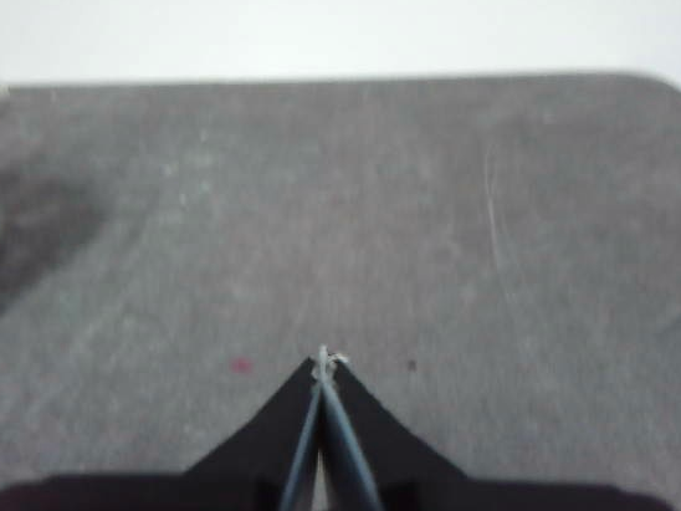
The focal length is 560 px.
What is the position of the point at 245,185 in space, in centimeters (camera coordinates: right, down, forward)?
(-7.9, -5.8, 46.4)

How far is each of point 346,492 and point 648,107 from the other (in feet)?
2.14

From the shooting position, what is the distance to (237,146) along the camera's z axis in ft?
1.76

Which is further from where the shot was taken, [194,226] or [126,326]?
[194,226]

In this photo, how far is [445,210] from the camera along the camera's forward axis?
428 mm

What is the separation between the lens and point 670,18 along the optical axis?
2.250 feet

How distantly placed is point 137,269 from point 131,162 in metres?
0.18

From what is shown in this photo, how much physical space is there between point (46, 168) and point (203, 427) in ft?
1.13

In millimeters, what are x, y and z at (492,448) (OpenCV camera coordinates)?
(67, 85, 248)

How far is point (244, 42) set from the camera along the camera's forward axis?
2.249 ft

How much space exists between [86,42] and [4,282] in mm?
439

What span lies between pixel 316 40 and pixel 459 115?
21.0 centimetres

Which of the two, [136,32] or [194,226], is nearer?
[194,226]

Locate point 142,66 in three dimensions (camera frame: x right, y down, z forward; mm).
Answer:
(-246, -235, 696)

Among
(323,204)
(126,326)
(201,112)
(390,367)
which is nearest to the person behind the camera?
(390,367)

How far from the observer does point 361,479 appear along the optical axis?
0.276 ft

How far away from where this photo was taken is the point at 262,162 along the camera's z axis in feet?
1.65

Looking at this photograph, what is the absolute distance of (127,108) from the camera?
623mm

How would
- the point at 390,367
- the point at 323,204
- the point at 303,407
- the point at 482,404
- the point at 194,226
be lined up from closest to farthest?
the point at 303,407 < the point at 482,404 < the point at 390,367 < the point at 194,226 < the point at 323,204

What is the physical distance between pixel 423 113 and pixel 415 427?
1.385ft

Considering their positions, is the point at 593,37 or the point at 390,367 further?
the point at 593,37

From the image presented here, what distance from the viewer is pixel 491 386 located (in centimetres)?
27.9

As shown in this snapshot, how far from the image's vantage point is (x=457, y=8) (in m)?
0.67
